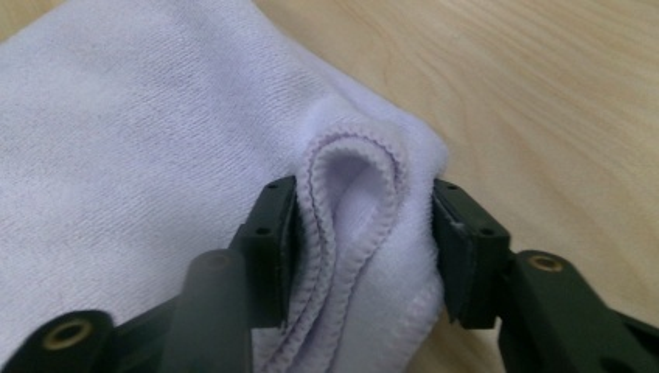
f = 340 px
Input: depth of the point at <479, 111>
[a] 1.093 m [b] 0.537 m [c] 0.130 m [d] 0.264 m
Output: c
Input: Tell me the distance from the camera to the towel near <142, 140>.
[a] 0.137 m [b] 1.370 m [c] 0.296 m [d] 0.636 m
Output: a
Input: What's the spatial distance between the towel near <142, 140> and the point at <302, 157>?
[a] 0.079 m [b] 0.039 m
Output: a
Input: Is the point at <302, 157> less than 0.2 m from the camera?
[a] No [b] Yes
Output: b
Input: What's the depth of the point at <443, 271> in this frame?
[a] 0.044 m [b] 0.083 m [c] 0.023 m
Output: b
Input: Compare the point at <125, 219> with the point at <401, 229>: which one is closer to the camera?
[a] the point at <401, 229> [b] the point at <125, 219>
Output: a
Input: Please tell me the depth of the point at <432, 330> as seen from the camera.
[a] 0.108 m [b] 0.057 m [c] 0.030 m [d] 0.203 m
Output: a
